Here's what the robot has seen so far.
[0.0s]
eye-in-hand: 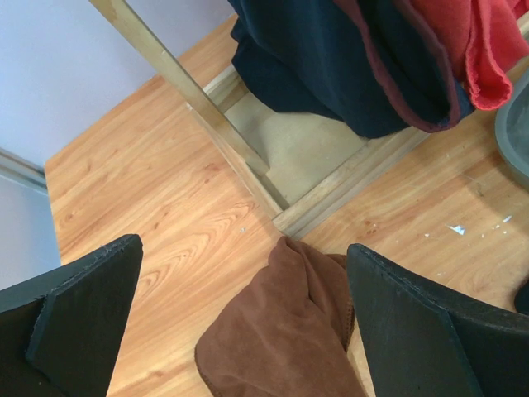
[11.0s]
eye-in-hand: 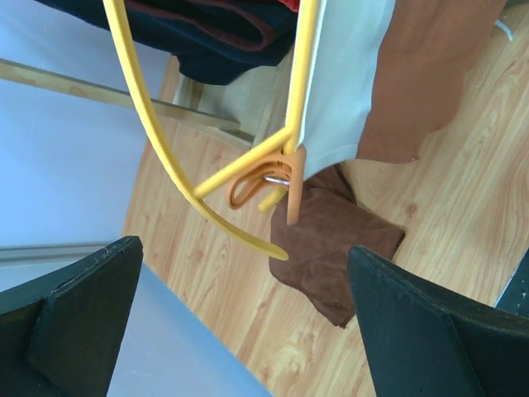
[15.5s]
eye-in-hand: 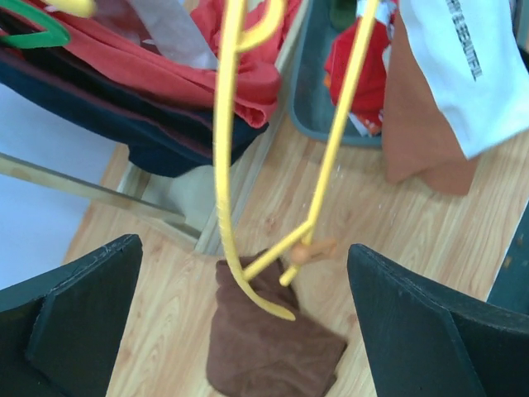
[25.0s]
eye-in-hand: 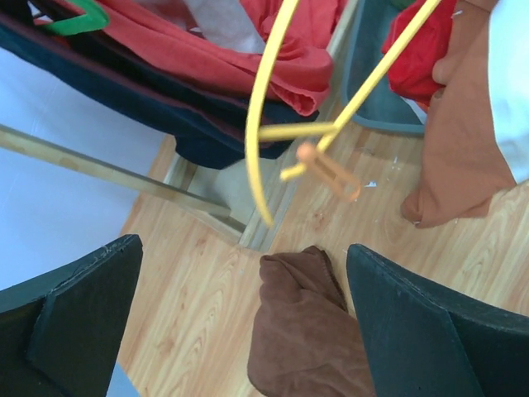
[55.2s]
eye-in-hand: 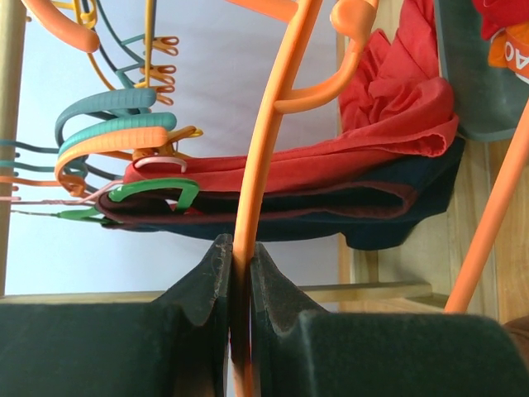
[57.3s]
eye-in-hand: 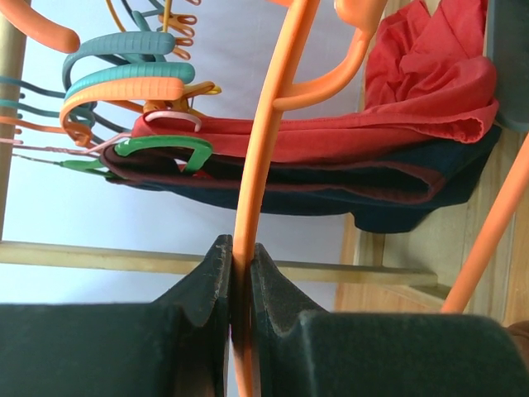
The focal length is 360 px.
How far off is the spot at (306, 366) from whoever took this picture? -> Approximately 3.1 cm
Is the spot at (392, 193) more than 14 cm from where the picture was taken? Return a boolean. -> True
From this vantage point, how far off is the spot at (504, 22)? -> Approximately 39.7 cm
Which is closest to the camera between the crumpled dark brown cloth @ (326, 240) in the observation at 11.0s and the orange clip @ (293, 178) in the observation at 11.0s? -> The orange clip
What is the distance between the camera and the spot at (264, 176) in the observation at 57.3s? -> Approximately 11.5 cm
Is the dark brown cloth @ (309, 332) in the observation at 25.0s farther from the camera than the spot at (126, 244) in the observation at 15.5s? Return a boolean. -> True
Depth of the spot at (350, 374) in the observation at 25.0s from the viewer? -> Approximately 38.8 cm
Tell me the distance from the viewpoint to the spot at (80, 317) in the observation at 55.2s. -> Approximately 3.2 cm
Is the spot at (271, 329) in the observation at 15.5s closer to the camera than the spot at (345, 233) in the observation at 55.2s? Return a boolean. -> True
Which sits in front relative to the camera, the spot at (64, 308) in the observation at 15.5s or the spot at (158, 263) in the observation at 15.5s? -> The spot at (64, 308) in the observation at 15.5s
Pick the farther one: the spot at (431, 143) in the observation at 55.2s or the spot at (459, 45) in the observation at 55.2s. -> The spot at (459, 45) in the observation at 55.2s
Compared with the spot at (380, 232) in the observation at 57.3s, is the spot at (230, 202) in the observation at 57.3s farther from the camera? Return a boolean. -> False
